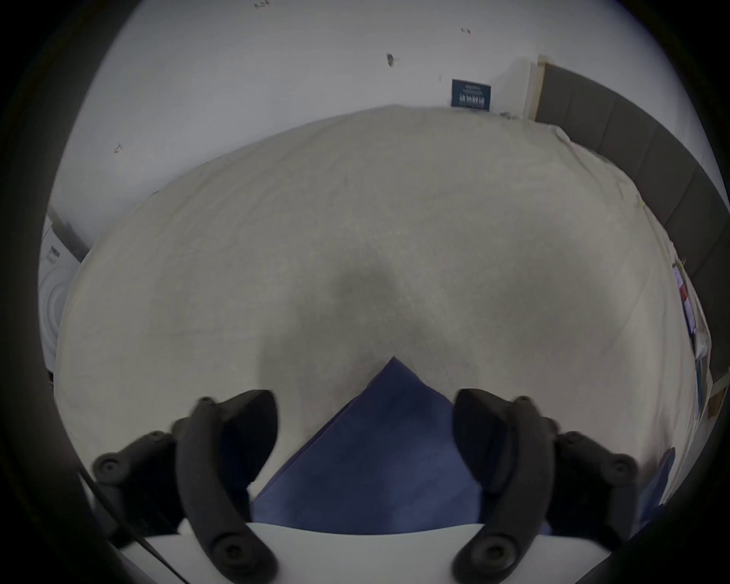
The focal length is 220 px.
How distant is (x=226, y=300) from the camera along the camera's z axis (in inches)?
6.57

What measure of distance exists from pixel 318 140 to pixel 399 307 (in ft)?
1.301

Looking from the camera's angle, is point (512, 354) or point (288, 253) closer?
point (512, 354)

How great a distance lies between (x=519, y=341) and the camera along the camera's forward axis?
0.128 m

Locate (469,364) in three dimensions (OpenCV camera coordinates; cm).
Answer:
(6.8, 4.7, 12.5)

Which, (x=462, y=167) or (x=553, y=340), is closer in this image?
(x=553, y=340)

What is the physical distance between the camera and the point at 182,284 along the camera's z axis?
185mm

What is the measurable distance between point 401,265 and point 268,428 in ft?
0.471

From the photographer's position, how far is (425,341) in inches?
5.38

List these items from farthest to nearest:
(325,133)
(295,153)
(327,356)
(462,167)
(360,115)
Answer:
(360,115) → (325,133) → (295,153) → (462,167) → (327,356)

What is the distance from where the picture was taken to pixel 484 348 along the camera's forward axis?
129mm

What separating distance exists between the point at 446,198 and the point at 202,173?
57.6 centimetres

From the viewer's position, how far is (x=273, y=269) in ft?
0.592

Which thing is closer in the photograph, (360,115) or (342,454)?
(342,454)

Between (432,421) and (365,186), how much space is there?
0.797ft

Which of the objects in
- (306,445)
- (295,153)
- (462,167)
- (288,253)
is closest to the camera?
(306,445)

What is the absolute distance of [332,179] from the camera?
25.5 cm

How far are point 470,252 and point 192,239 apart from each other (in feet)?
1.099

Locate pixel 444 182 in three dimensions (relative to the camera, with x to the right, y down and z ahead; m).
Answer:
(0.097, -0.137, 0.233)

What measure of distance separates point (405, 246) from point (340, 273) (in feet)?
0.199

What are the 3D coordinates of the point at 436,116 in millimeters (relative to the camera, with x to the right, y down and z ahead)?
(189, -474, 430)

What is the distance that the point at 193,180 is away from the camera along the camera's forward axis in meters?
0.381

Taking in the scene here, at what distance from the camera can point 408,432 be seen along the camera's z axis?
0.344 ft
